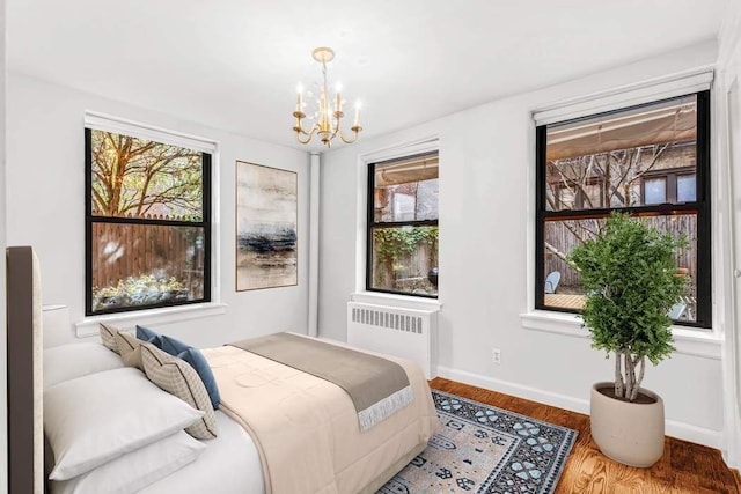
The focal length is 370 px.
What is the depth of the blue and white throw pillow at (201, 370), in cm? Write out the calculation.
Edge pixels: (161, 335), (220, 404)
Actual size ~ 39.2 cm
Size in the image = sqrt((220 - 161)**2 + (404 - 335)**2) = 91 px
Distance = focal length * actual size / size in the image = 370 * 39.2 / 91 = 159.4 cm
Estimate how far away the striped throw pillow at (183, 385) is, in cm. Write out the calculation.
Edge pixels: (143, 343), (214, 438)
Actual size ~ 45.1 cm
Size in the image = sqrt((214 - 143)**2 + (438 - 343)**2) = 119 px
Distance = focal length * actual size / size in the image = 370 * 45.1 / 119 = 140.2 cm
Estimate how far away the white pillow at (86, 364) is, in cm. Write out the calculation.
Edge pixels: (43, 379), (120, 357)
Actual size ~ 37.4 cm
Size in the image = sqrt((120 - 43)**2 + (379 - 357)**2) = 80 px
Distance = focal length * actual size / size in the image = 370 * 37.4 / 80 = 173.0 cm
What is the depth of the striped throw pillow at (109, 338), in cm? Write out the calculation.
Edge pixels: (99, 322), (120, 354)
Actual size ~ 20.9 cm
Size in the image = sqrt((120 - 99)**2 + (354 - 322)**2) = 38 px
Distance = focal length * actual size / size in the image = 370 * 20.9 / 38 = 203.5 cm
